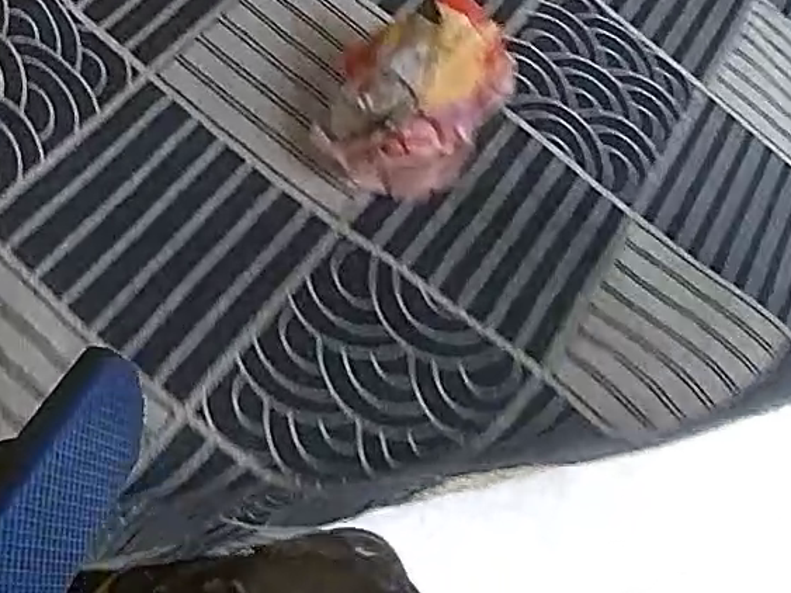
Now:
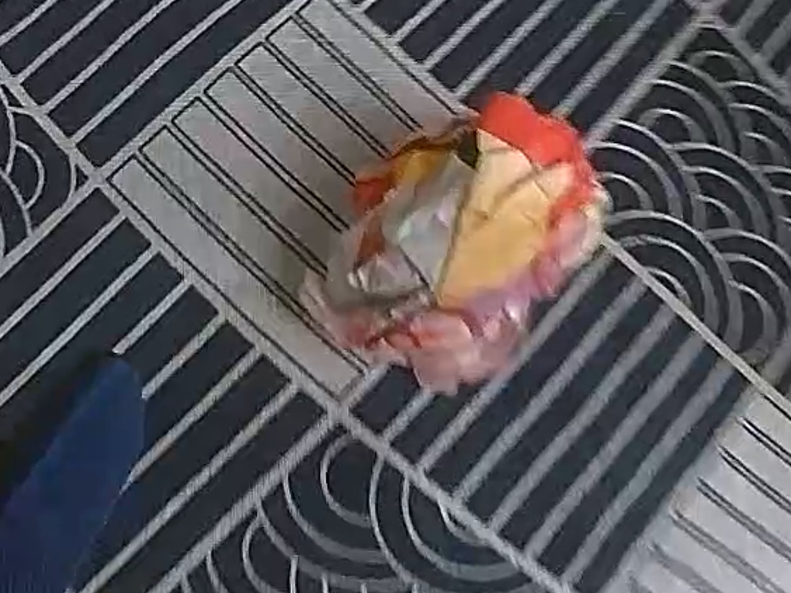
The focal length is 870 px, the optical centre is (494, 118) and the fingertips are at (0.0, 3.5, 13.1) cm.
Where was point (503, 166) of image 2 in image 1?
[457, 21]
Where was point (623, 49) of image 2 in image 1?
out of view
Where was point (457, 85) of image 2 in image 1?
[396, 11]
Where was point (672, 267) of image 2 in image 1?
[558, 133]
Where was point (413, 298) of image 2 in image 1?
[405, 109]
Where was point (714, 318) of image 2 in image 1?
[593, 169]
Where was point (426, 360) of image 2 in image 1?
[407, 172]
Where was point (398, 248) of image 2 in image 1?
[392, 73]
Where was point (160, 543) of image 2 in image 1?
[216, 333]
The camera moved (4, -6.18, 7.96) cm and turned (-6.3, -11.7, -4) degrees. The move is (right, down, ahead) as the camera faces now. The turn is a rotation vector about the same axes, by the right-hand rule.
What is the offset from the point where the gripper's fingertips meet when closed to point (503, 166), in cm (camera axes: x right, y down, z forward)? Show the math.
Match in image 1: (457, 21)
Lens distortion: small
Corrected for the turn = (457, 21) rotated by (6.3, 11.7, 4) degrees = (648, -76)
Disparity in y = -76 - 166 = -242 px
Pixels from centre = -76 - 118 = -194 px
Depth = (focal length * move down - pixels from centre * move ahead) / disparity = (870 * (-6.18) - (-194) * 7.96) / (-242) = (-5376.6 - (-1544.24)) / (-242) = -3832.36 / (-242) = 15.8 cm
Right of the camera = (x - centre x) * depth / focal length = (503 - 494) * 15.8 / 870 = 0.2 cm
Down from the camera = (y - centre y) * depth / focal length = (166 - 118) * 15.8 / 870 = 0.9 cm
Offset = (right, down, depth) - fingertips = (0.2, 0.9, 15.8) - (0.0, 3.5, 13.1) = (0.2, -2.6, 2.7) cm
Is that point where the fingertips would close? no
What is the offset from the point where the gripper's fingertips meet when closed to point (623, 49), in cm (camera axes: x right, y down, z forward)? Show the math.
Match in image 1: out of view, so can't triangulate
Estimated depth: about 23.0 cm
Right of the camera = (x - centre x) * depth / focal length = (623 - 494) * 23.0 / 870 = 3.4 cm
Down from the camera = (y - centre y) * depth / focal length = (49 - 118) * 23.0 / 870 = -1.8 cm
Offset = (right, down, depth) - fingertips = (3.4, -1.8, 23.0) - (0.0, 3.5, 13.1) = (3.4, -5.3, 9.9) cm
Is that point where the fingertips would close? no
